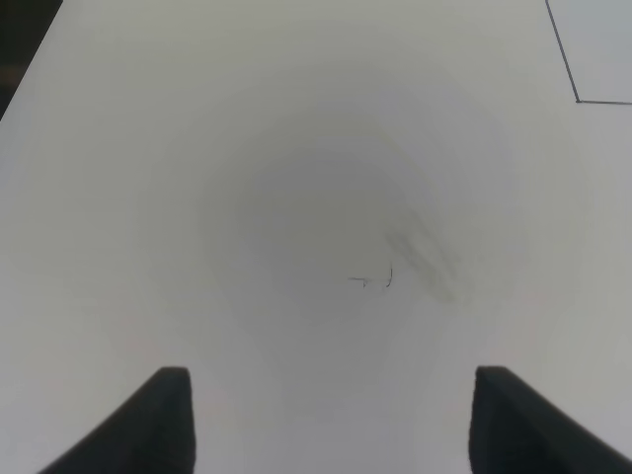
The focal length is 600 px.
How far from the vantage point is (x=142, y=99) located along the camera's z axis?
496mm

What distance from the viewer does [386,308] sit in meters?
0.385

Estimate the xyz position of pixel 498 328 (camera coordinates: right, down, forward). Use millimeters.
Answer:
(114, 59, 376)

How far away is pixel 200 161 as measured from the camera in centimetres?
45.8

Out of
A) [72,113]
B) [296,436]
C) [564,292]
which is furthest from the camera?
[72,113]

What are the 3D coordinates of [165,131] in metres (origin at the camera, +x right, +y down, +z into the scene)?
(-0.118, -0.080, 0.475)

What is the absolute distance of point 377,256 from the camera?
16.04 inches

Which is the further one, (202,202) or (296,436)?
(202,202)

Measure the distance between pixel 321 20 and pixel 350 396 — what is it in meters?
0.349

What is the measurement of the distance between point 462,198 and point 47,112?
13.20 inches

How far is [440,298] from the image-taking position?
1.274 ft

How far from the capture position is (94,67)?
51.9cm

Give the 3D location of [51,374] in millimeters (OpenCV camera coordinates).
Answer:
(-159, 85, 366)

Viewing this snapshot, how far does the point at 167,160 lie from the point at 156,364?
0.164 meters

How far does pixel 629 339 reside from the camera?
14.59 inches

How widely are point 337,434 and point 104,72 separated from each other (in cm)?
36.0

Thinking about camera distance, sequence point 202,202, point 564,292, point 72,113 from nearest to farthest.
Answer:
point 564,292, point 202,202, point 72,113

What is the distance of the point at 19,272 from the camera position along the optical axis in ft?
1.333

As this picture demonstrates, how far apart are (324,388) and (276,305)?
0.206 ft

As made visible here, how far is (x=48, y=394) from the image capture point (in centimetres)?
35.9

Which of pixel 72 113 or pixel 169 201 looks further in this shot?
pixel 72 113

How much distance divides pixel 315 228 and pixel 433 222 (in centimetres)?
8.3
